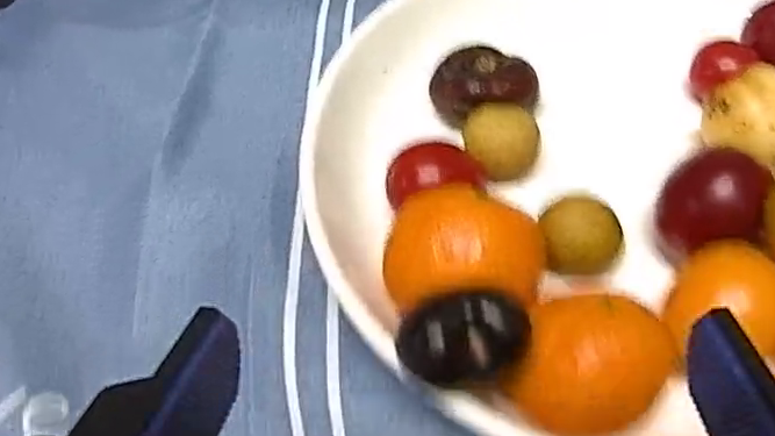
Prompt: For a narrow frame that holds only half the photo, right or left, which half should go in so the part of the white plate at 611,20 is excluded?
Response: left

Prompt: Suppose two grippers wait at opposite side edges of the image. Which one, right or left, has the shorter reach to the white plate at 611,20?
Response: right

